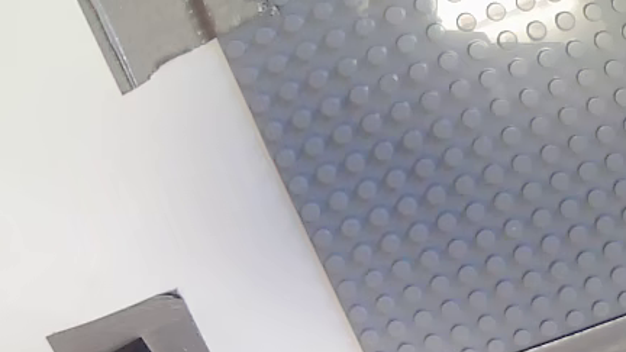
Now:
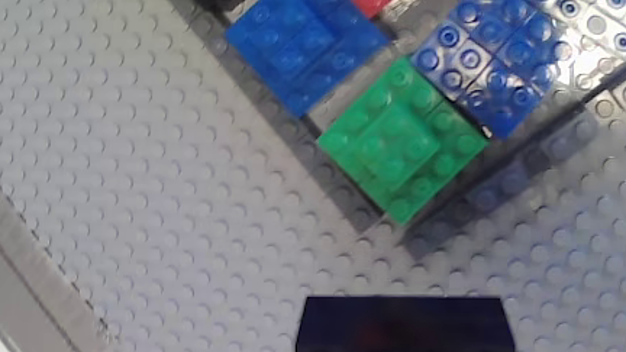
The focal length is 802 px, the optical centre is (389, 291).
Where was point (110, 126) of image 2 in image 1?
out of view
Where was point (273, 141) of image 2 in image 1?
out of view
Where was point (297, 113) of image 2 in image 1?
out of view
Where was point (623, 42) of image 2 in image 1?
out of view
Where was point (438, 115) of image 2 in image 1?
out of view
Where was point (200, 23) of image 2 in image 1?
out of view
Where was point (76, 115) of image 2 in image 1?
out of view
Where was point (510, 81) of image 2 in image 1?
out of view
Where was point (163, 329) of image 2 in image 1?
[357, 9]
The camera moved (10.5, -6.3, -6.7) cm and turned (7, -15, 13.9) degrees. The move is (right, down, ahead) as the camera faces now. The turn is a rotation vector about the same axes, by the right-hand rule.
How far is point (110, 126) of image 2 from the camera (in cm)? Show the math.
Match in image 1: out of view, so can't triangulate
Estimated depth ≈ 23.6 cm
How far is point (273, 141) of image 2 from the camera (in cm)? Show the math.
Match in image 1: out of view, so can't triangulate
Estimated depth ≈ 22.9 cm
